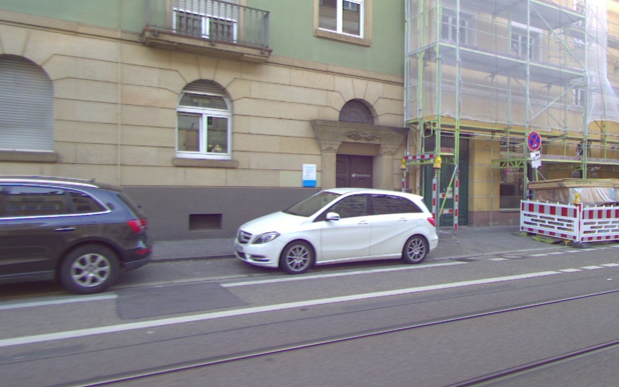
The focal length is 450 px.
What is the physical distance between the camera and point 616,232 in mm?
12738

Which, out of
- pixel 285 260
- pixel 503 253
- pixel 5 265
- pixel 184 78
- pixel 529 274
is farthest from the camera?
pixel 184 78

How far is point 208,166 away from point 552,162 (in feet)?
42.0

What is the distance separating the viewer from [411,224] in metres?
9.48

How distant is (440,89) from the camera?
48.4 ft

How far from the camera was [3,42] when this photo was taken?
10.0m

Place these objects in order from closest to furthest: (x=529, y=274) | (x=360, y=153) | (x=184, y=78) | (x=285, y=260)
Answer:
(x=529, y=274), (x=285, y=260), (x=184, y=78), (x=360, y=153)

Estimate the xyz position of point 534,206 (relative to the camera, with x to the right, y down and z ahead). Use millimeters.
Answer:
(6913, 377, 13219)

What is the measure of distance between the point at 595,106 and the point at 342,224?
1264cm

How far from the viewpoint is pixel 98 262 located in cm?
716

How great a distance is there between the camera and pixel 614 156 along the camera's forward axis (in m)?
16.3

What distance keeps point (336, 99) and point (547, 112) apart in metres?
9.53

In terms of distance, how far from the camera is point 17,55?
34.1 feet

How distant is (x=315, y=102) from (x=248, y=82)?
1966 millimetres

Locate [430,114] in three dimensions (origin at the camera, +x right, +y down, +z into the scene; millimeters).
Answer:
(4016, -2524, 14575)

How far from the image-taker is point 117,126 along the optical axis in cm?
1091

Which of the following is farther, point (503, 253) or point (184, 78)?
point (184, 78)

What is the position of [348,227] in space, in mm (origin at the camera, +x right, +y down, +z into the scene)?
(774, 647, 8888)

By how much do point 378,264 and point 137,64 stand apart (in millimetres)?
7127

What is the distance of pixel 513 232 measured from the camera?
13.3 m

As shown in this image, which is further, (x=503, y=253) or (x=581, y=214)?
(x=581, y=214)

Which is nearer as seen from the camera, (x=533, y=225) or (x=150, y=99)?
(x=150, y=99)

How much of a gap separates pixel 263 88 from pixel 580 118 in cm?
1134
